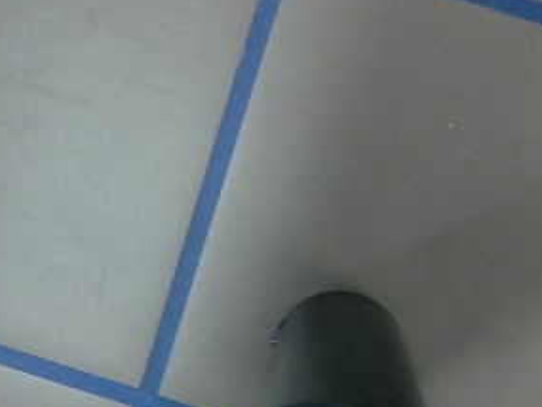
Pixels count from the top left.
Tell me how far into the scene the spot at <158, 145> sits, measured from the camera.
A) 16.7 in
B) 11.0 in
A

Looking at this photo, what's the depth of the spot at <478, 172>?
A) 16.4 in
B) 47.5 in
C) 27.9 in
A

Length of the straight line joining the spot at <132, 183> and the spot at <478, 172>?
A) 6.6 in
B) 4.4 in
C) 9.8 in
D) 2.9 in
A

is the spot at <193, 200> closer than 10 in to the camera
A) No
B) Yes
A

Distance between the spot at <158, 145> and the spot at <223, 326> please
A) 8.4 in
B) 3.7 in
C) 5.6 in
B

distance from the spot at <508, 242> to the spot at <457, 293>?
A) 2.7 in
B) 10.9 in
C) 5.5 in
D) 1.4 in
D

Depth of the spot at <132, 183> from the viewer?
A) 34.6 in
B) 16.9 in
B

